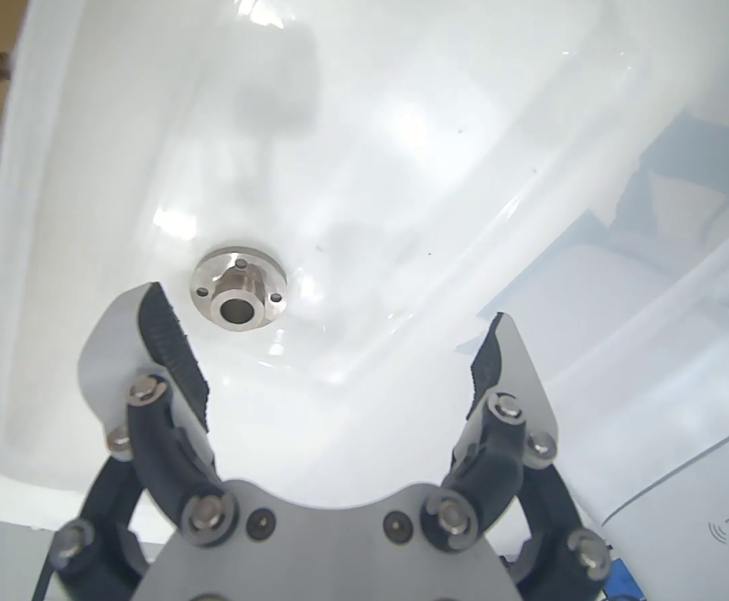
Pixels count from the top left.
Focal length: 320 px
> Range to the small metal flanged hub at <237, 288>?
16 centimetres.
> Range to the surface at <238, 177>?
15 centimetres.
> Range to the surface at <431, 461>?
39 centimetres.
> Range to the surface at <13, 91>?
11 centimetres.
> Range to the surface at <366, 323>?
23 centimetres.
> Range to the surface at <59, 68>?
11 centimetres.
